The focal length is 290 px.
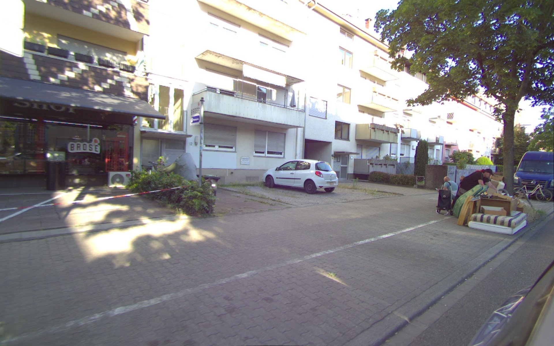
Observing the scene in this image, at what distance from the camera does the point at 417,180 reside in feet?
72.2

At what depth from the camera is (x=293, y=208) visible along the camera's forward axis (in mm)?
8520

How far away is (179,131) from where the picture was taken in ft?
45.8

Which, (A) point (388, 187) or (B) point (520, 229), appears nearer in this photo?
(B) point (520, 229)

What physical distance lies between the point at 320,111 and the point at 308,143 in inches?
139

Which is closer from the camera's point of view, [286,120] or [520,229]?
[520,229]

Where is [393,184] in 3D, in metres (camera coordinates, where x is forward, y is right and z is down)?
(20.04, 8.38, 0.98)

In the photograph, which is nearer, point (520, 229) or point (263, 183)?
point (520, 229)

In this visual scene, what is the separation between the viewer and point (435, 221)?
7558 millimetres

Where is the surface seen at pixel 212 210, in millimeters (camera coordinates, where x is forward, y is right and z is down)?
(7393, -1562, 1016)

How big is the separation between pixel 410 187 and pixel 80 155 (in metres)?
17.8

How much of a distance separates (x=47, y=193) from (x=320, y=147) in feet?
57.3

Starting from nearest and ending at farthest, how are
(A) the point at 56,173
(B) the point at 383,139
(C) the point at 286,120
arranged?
(A) the point at 56,173 < (C) the point at 286,120 < (B) the point at 383,139

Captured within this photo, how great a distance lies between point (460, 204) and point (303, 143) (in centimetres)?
1184

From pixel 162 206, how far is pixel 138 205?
71 centimetres

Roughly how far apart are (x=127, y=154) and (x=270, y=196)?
6.49 metres

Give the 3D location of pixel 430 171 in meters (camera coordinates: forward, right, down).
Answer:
(18.61, 10.23, 0.09)

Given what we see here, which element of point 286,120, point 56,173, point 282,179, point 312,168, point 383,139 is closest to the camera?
point 56,173

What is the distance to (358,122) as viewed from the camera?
77.9ft

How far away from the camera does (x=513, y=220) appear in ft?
22.1

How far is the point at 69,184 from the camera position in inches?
439

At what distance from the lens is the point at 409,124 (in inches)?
1211

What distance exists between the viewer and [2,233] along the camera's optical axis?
195 inches
